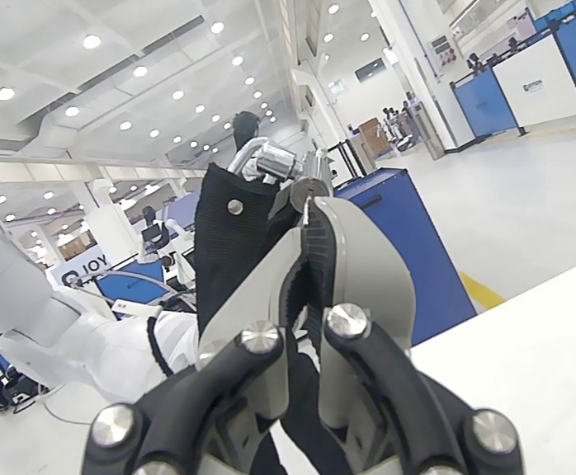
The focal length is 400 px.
The depth of pixel 555,317 is 0.62 m.
Along the camera's viewing axis, pixel 304,52 is 6.08 m out.
Of pixel 332,83 and pixel 424,284, the one nearer the lens is pixel 424,284.
Measured from the camera, pixel 30,369 is 0.54 m away.
For pixel 83,88 versus pixel 142,2, the deeper object is pixel 83,88.
